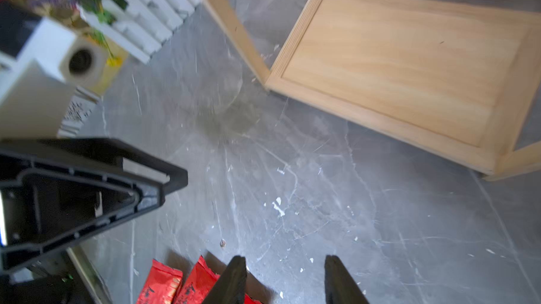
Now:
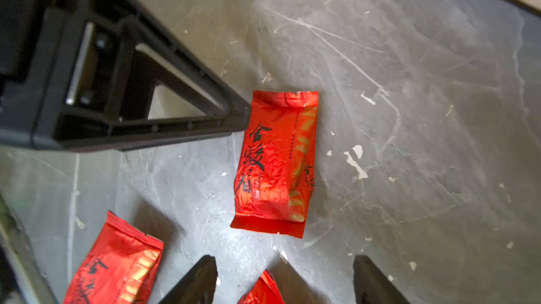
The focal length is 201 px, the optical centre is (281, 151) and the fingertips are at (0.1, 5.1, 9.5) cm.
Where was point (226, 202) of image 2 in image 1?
[215, 243]
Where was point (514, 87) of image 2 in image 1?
[347, 153]
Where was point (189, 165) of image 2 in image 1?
[194, 225]
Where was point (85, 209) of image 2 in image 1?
[138, 263]
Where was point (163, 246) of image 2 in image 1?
[182, 274]
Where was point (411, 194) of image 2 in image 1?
[306, 219]
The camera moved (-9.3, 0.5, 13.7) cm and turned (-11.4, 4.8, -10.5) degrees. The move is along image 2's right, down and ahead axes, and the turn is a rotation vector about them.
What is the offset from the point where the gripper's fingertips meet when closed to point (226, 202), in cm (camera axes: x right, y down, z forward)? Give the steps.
In image 1: (215, 243)
Lens distortion: small
Without the rotation = (215, 243) rotated by (11.4, -4.8, 10.5) degrees = (189, 186)
Shift in x = 189 − 226 = -37 px
Pixels from centre = 189 − 281 = -92 px
Depth = (focal length × move right − pixels from centre × move ahead) / shift = (201 × (-9.3) − (-92) × 13.7) / (-37) = (-1869.3 − (-1260.4)) / (-37) = -608.9 / (-37) = 16.5 cm
Right of the camera ≈ -4.5 cm
Down from the camera ≈ 3.9 cm
From the fingertips = (right, down, depth) − fingertips = (-4.5, 3.9, 16.5) − (0.1, 5.1, 9.5) = (-4.6, -1.2, 7.0) cm
Between the fingers? no
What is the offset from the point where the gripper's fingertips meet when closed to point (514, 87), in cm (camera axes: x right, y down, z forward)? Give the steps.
In image 1: (347, 153)
Lens distortion: small
Without the rotation = (347, 153) rotated by (11.4, -4.8, 10.5) degrees = (332, 124)
Shift in x = 332 − 514 = -182 px
Pixels from centre = 332 − 281 = 51 px
Depth = (focal length × move right − pixels from centre × move ahead) / shift = (201 × (-9.3) − 51 × 13.7) / (-182) = (-1869.3 − 698.7) / (-182) = -2568 / (-182) = 14.1 cm
Right of the camera ≈ 16.4 cm
Down from the camera ≈ -4.2 cm
From the fingertips = (right, down, depth) − fingertips = (16.4, -4.2, 14.1) − (0.1, 5.1, 9.5) = (16.3, -9.3, 4.6) cm
Between the fingers? no
